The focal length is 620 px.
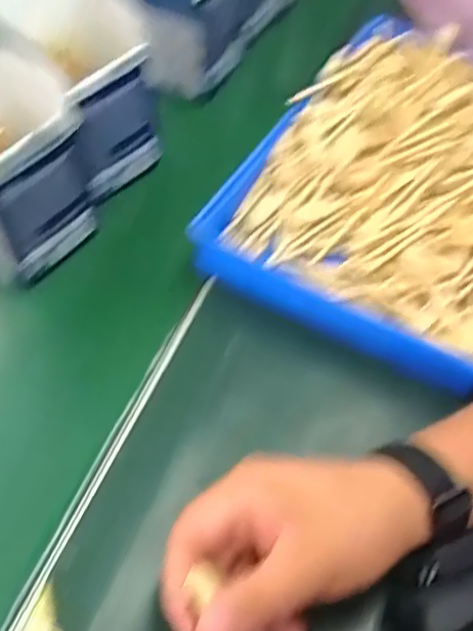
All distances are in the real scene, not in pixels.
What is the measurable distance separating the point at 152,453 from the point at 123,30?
35.0cm

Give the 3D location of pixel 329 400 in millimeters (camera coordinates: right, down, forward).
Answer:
(68, 64, 447)

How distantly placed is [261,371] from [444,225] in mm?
165

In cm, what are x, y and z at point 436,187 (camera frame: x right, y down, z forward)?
(15.0, -9.1, 48.0)

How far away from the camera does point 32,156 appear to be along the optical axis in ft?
1.403

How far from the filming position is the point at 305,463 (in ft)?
0.984

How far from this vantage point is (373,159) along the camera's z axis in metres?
0.506

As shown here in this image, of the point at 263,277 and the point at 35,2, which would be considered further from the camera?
the point at 35,2

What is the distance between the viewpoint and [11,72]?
44.1cm

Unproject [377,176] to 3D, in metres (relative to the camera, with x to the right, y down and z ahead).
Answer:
(0.108, -0.101, 0.492)

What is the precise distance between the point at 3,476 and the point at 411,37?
678 millimetres

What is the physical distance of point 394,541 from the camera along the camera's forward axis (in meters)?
0.278

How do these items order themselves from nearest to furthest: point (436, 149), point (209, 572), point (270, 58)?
point (209, 572) < point (436, 149) < point (270, 58)

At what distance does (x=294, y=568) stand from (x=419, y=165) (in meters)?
0.335

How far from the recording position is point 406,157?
1.609ft

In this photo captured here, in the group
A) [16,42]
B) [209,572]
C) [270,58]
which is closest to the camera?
[209,572]

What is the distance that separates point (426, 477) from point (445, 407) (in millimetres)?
131

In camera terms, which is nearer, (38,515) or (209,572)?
(209,572)

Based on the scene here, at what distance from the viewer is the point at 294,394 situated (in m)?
0.451

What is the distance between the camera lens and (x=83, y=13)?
0.546 m

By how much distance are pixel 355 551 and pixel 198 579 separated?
2.93 inches

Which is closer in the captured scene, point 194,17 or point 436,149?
point 436,149

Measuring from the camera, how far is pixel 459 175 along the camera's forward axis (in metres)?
0.480
